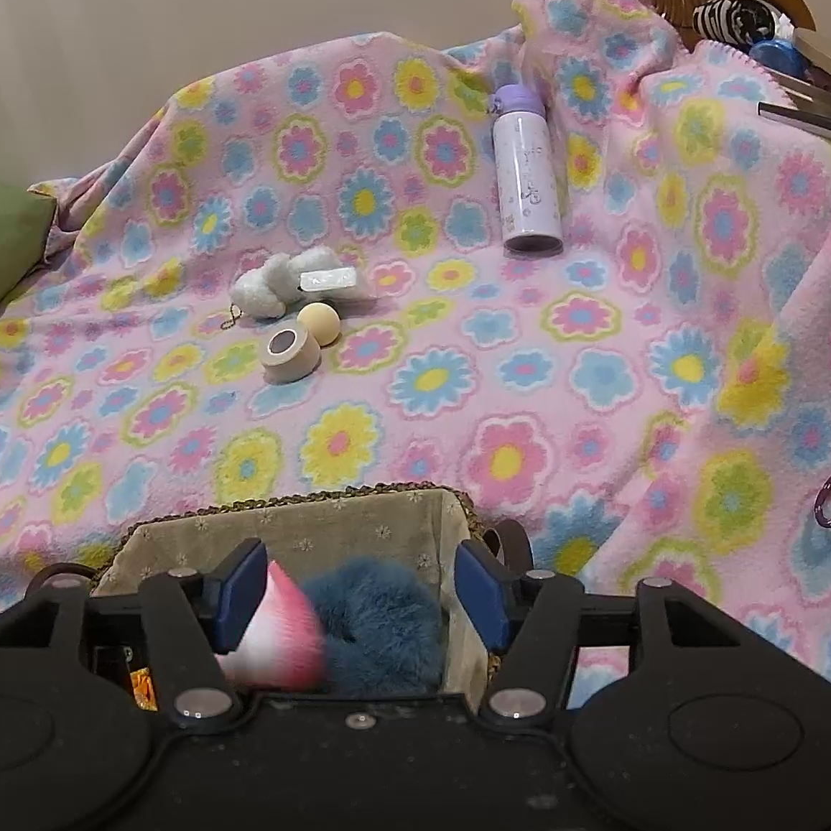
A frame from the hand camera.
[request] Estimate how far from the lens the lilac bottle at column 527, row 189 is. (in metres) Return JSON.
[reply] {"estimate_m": 0.49}
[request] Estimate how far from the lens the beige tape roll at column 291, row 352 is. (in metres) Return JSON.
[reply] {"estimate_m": 0.43}
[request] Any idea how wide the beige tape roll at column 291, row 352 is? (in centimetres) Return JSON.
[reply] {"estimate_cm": 5}
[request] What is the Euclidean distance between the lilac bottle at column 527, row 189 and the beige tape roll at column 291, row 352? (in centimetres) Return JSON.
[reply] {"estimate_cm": 29}
